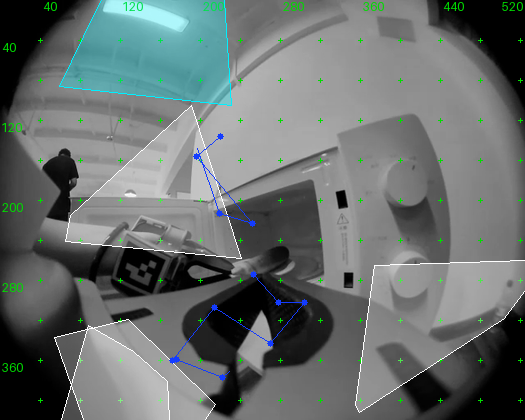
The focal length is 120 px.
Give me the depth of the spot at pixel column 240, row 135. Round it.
83 cm
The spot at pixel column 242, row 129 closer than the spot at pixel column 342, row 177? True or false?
False
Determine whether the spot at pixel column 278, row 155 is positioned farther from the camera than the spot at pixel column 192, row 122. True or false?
False
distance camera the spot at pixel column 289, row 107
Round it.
57 cm
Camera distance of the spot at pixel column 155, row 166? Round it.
418 cm
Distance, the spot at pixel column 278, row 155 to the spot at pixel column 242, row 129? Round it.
44 cm
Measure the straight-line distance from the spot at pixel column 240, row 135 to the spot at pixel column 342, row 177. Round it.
91 cm
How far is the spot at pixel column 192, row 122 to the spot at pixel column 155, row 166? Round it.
432 cm
